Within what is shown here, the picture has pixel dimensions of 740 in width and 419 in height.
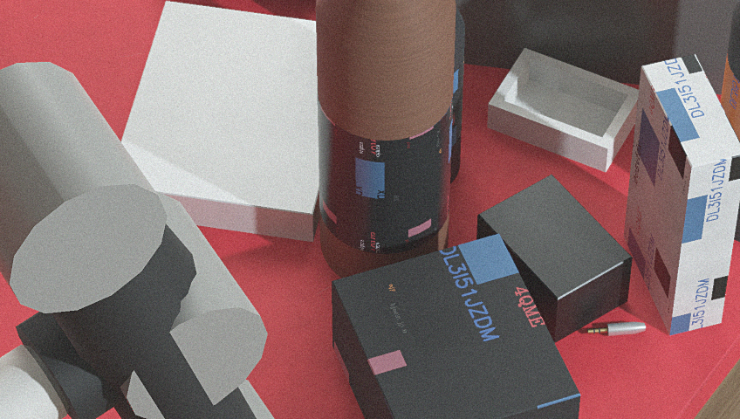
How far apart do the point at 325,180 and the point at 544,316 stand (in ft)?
0.563

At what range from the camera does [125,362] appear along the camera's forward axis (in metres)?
1.514

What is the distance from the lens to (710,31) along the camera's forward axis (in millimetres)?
2043

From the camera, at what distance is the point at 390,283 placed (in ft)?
6.198

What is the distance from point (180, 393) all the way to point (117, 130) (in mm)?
543

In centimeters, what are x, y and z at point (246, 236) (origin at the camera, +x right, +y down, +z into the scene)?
(-8.5, 1.8, 200.7)

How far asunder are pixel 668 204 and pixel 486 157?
20.5cm

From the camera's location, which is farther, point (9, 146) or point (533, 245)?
point (533, 245)

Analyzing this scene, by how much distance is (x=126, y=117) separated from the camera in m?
2.077

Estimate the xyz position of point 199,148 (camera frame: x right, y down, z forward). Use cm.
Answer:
(-11.8, -4.2, 201.7)

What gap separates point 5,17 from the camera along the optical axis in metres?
2.140

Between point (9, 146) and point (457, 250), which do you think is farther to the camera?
point (457, 250)

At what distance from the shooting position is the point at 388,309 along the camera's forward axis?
187.5cm

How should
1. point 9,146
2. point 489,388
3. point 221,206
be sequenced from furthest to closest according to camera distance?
point 221,206
point 489,388
point 9,146

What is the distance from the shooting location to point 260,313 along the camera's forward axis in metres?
1.964

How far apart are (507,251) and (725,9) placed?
0.257 m

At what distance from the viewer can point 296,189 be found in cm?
199.4

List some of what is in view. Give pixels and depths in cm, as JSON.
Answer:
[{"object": "tray", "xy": [564, 109], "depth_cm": 207.7}]
